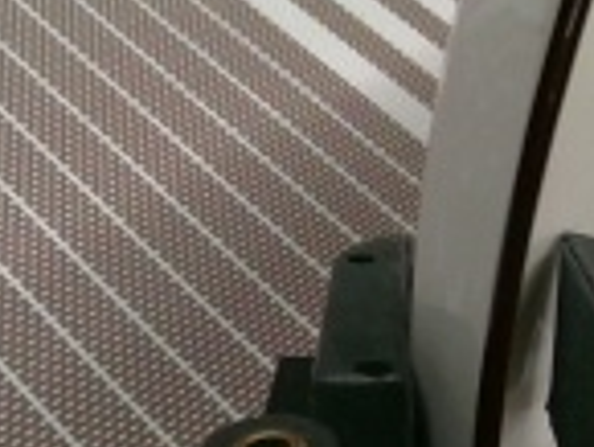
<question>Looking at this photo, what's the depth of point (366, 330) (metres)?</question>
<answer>about 0.087 m</answer>
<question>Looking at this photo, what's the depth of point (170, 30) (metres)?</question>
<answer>about 0.239 m</answer>
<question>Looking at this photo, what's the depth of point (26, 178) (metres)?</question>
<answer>about 0.201 m</answer>
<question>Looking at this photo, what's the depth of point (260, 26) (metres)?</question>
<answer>about 0.246 m</answer>
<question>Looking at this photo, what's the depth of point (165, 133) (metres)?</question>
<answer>about 0.216 m</answer>
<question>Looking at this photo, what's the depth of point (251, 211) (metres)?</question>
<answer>about 0.205 m</answer>
